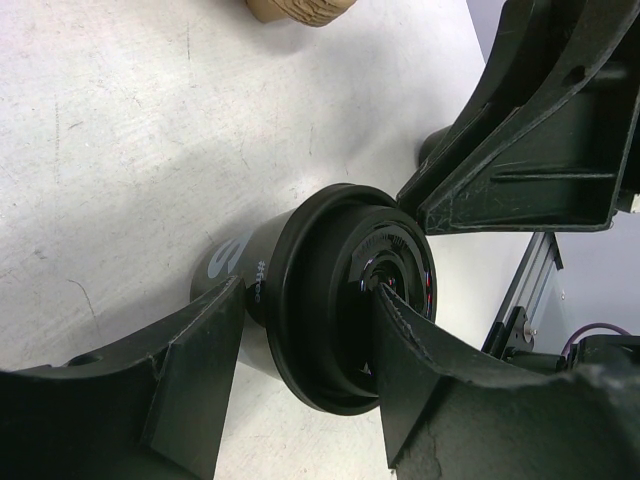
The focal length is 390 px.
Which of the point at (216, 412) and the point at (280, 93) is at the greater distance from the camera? The point at (280, 93).
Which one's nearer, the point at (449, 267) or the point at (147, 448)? The point at (147, 448).
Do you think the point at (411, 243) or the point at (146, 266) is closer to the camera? The point at (411, 243).
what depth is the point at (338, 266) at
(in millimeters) 127 mm.
